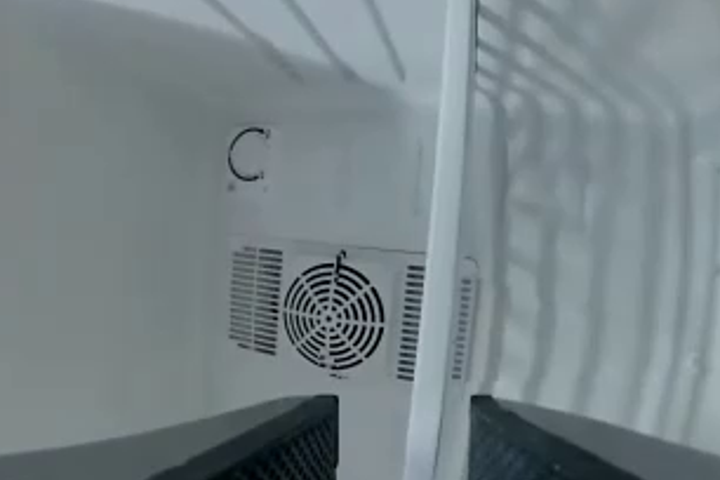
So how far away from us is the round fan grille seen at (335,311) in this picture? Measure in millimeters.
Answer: 250 millimeters
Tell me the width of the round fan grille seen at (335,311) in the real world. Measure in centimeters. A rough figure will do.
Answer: 8 centimeters
